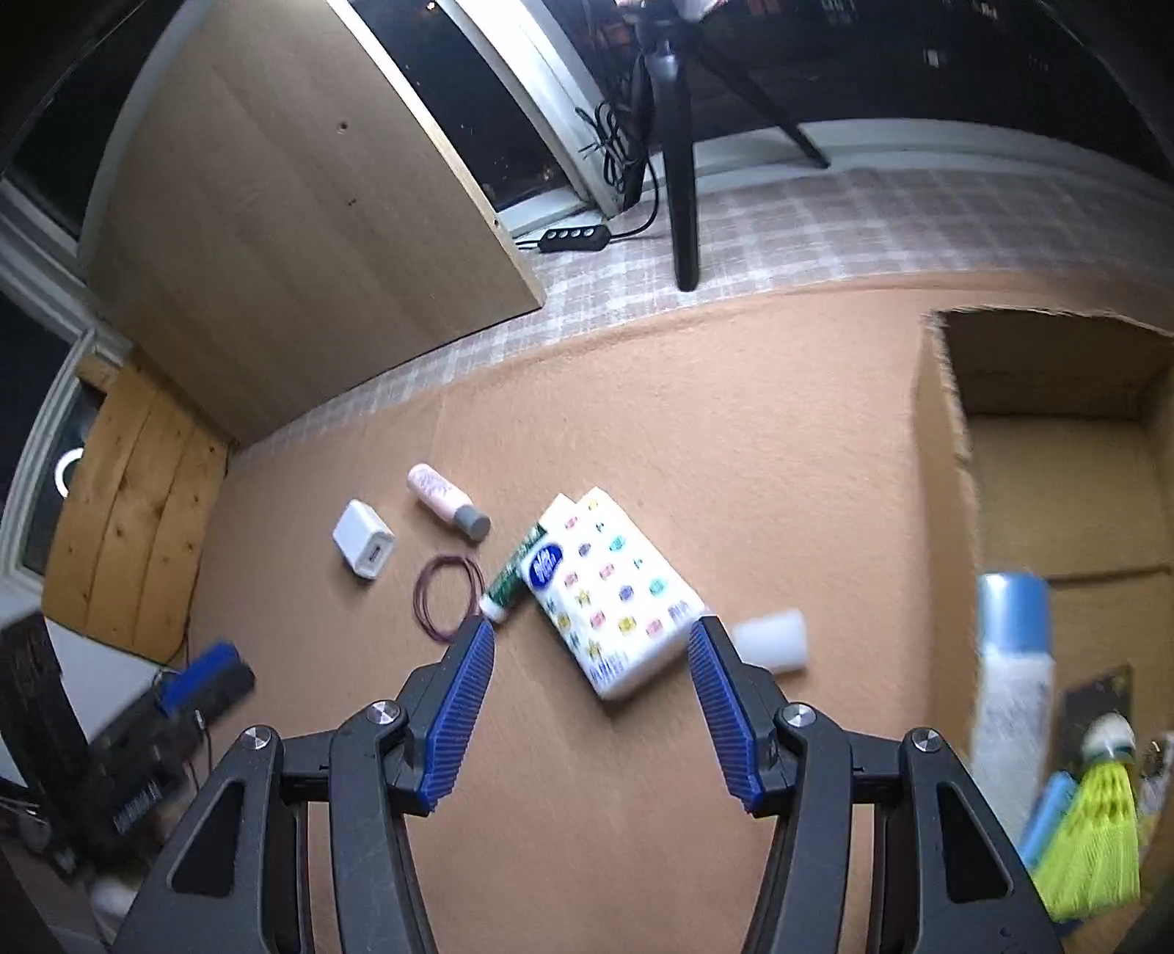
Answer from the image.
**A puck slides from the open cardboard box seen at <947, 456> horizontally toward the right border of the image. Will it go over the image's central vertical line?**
no

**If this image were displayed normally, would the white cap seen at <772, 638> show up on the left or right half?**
right

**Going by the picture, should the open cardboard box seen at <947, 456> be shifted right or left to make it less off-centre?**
left

